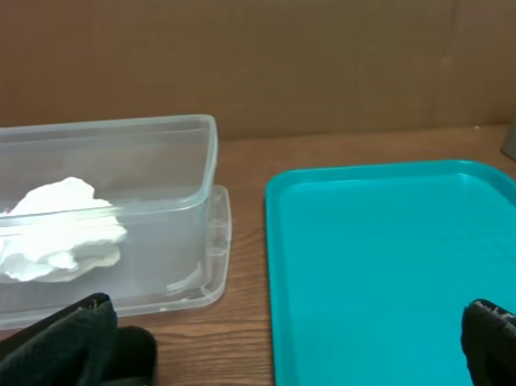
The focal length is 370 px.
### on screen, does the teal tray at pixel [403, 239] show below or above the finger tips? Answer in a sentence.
In the photo, the teal tray at pixel [403, 239] is above the finger tips.

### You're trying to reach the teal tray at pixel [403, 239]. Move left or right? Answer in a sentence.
To line up with the teal tray at pixel [403, 239], the gripper must shift right.

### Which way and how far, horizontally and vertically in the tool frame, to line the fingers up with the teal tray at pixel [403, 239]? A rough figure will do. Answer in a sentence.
To center the teal tray at pixel [403, 239] on the tool axis, the gripper moves 12 centimeters to the right and 14 centimeters down.

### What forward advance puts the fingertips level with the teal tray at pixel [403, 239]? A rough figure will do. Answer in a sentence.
In the gripper's forward direction, the gap from the tips to the teal tray at pixel [403, 239] measures 24 centimeters.

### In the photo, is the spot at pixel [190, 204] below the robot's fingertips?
No.

